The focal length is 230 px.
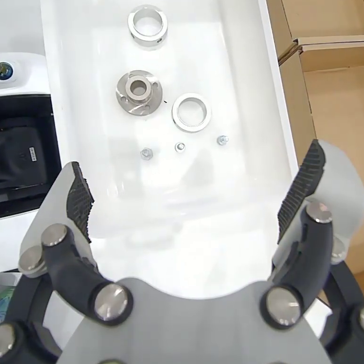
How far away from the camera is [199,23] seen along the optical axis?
0.277 meters

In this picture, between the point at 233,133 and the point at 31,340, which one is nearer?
the point at 31,340

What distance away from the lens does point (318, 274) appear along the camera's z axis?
6.8 centimetres

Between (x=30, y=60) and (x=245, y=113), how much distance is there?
592mm

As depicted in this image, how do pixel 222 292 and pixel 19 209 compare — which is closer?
pixel 222 292

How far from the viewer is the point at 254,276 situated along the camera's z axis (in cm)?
31.1

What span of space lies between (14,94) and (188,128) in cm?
52.7

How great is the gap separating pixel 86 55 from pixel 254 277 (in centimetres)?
35.7

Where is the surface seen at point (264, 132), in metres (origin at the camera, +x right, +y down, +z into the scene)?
(0.108, -0.067, 0.296)

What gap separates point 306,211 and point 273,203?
0.787 feet

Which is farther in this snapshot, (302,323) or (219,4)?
(219,4)

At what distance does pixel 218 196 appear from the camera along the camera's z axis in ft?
0.977

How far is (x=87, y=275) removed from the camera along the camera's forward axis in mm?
74

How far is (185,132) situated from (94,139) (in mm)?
110

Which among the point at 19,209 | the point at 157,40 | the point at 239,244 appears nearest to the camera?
the point at 157,40

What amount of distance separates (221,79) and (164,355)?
29.3cm

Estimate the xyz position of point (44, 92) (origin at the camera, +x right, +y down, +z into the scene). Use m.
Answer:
(-0.359, -0.229, 0.579)

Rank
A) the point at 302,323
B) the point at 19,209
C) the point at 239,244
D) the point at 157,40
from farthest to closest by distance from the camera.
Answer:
the point at 19,209 > the point at 239,244 > the point at 157,40 > the point at 302,323

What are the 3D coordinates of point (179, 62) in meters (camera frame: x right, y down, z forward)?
(-0.008, -0.154, 0.279)

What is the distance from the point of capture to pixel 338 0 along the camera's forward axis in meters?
0.293

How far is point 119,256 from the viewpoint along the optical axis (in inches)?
11.55

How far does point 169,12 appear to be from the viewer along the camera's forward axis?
0.893 ft

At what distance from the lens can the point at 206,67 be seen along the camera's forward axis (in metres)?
0.283
